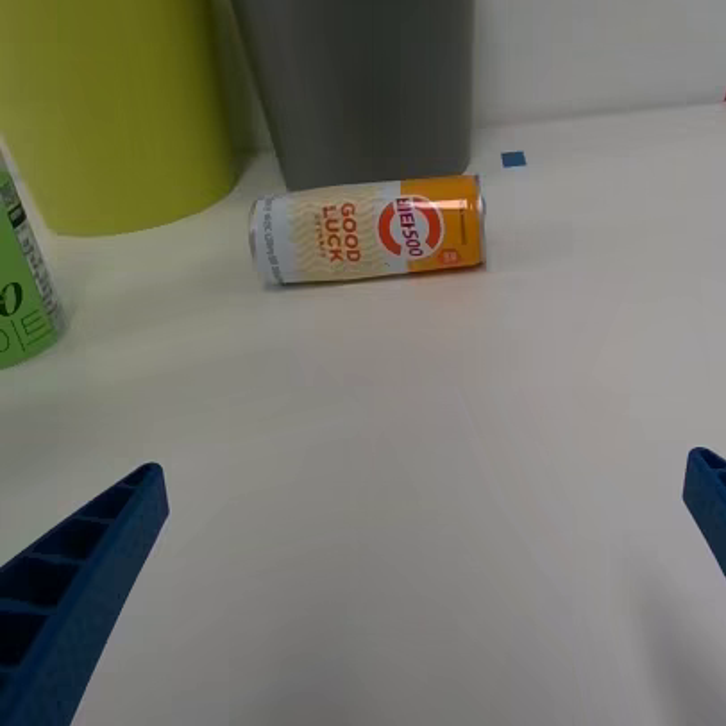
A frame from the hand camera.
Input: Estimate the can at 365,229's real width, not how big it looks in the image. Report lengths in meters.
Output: 0.054
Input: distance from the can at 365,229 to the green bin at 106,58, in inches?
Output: 9.1
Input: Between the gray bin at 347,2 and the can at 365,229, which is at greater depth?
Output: gray bin
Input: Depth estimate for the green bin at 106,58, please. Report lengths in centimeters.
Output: 47.0
